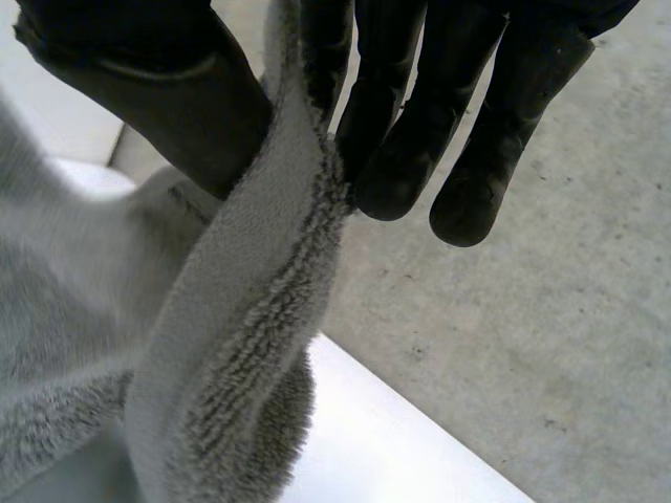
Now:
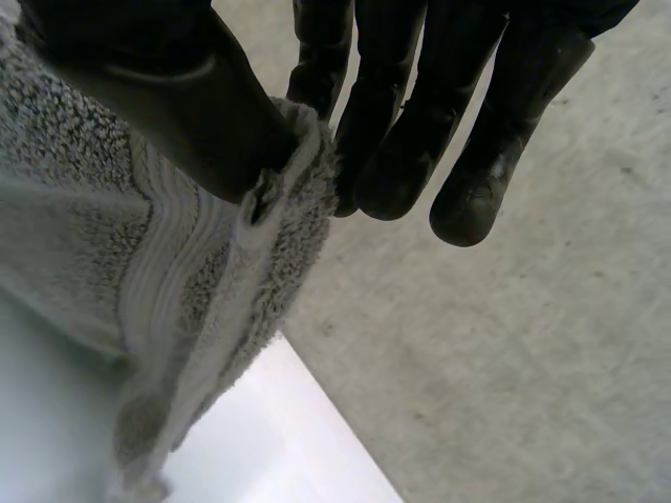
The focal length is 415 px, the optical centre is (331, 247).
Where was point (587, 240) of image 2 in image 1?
out of view
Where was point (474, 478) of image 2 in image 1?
[641, 479]
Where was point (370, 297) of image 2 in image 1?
[454, 307]
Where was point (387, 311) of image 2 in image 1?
[477, 317]
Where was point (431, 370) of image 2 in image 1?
[547, 367]
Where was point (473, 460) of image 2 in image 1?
[631, 458]
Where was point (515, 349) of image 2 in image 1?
[637, 319]
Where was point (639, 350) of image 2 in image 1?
out of view
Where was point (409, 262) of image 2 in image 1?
[485, 259]
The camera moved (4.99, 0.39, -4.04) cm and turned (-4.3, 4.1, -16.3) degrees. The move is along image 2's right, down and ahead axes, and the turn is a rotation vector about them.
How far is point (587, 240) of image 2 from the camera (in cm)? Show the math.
Same point in image 1: out of view, so can't triangulate
Depth by eye ≈ 56.9 cm
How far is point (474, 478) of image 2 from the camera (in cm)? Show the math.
Same point in image 1: (641, 479)
Lens distortion: small
Corrected for the turn = (641, 479) rotated by (4.3, -4.1, 16.3) degrees = (520, 497)
Shift in x = 520 - 474 = 46 px
Pixels from centre = 520 - 331 = 189 px
Depth = (focal length · move right - pixels from centre · move ahead) / shift = (415 · 4.99 - 189 · (-4.04)) / 46 = (2070.85 - (-763.56)) / 46 = 2834.41 / 46 = 61.6 cm
